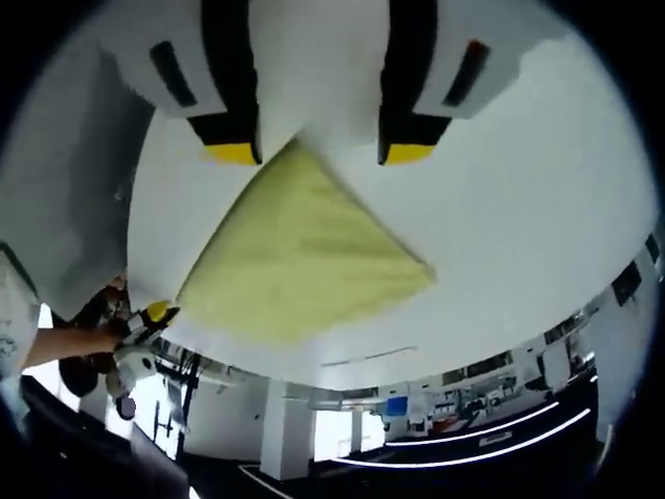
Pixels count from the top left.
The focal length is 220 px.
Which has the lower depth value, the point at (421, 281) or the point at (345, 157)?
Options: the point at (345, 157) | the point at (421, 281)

the point at (345, 157)

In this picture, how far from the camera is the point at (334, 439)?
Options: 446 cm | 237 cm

446 cm

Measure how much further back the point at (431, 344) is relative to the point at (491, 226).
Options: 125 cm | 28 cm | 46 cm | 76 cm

28 cm

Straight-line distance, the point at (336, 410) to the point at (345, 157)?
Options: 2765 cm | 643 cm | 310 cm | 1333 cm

310 cm

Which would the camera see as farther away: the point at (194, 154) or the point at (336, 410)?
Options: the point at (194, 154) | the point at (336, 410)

the point at (336, 410)

